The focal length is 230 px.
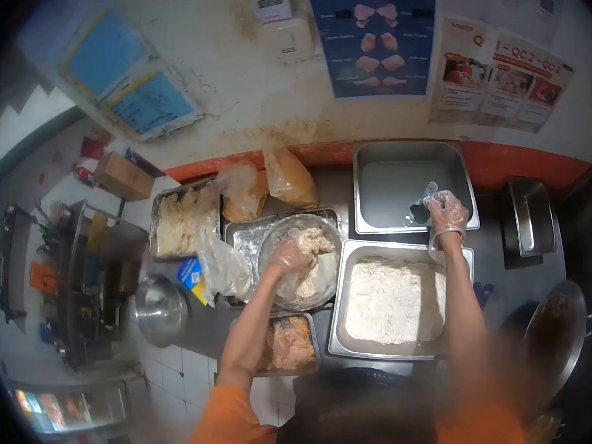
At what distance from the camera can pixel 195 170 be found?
0.75m

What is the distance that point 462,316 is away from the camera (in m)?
0.30

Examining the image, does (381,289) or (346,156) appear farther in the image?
(346,156)

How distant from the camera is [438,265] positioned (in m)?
0.53

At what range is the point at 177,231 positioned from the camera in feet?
2.48

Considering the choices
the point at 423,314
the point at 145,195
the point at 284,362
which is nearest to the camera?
the point at 423,314

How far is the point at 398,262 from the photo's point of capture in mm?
549

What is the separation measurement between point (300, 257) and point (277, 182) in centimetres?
19.2

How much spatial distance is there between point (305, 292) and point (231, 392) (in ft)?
1.18

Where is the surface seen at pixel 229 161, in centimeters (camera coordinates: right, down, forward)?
(-21.7, -19.5, 69.8)

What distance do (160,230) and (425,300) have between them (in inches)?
38.53

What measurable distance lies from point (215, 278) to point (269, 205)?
354 millimetres

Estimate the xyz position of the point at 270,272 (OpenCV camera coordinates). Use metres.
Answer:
(-0.055, 0.106, 0.475)

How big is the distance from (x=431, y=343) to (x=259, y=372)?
490 millimetres

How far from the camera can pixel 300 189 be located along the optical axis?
64.2cm

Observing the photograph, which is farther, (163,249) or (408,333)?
(163,249)

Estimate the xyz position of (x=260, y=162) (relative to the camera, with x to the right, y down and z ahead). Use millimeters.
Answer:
(-109, -180, 665)

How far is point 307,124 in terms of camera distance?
53.2 cm

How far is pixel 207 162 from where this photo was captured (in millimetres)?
717

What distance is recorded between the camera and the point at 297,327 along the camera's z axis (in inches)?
23.23

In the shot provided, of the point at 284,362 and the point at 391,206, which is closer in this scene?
the point at 284,362

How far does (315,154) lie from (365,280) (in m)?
0.38

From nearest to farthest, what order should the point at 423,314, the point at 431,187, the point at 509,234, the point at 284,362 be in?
1. the point at 431,187
2. the point at 423,314
3. the point at 284,362
4. the point at 509,234
